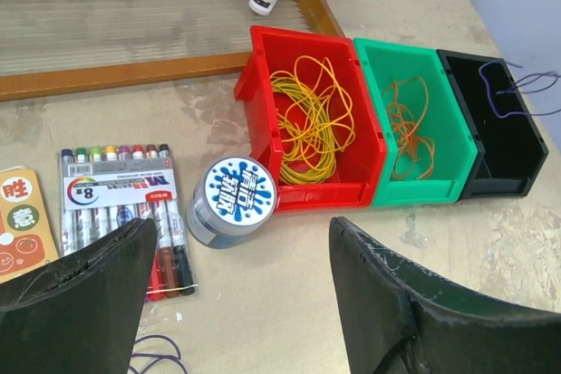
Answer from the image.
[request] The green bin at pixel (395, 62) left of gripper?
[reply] nope
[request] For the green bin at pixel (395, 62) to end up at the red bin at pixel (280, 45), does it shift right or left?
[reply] left
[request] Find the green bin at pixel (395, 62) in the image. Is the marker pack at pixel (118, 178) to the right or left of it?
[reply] left
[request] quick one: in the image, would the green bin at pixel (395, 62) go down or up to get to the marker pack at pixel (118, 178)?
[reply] down
